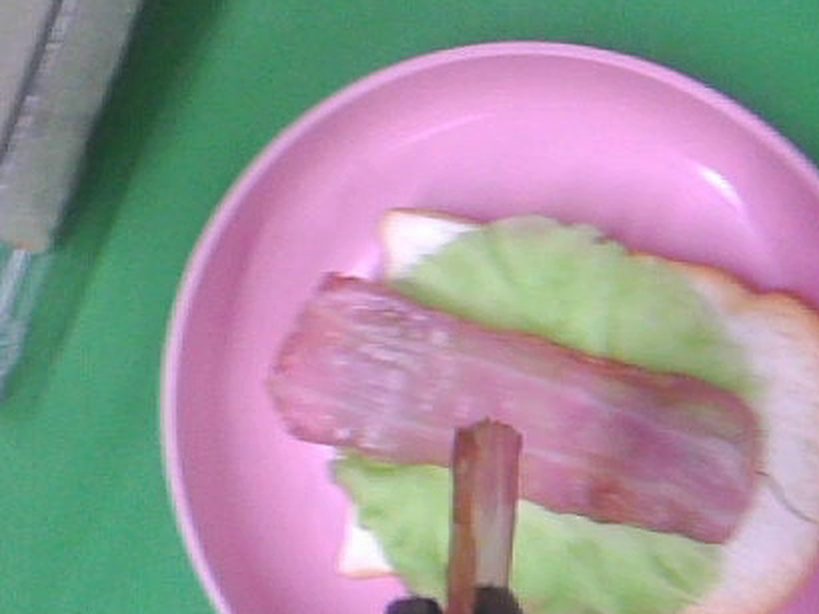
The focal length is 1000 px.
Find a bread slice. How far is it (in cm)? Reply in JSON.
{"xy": [789, 343], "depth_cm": 26.7}
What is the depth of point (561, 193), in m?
0.291
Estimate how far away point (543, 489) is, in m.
0.276
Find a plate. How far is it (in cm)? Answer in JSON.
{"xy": [567, 133], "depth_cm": 28.6}
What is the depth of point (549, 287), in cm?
27.3
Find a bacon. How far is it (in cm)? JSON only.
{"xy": [377, 375], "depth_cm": 27.6}
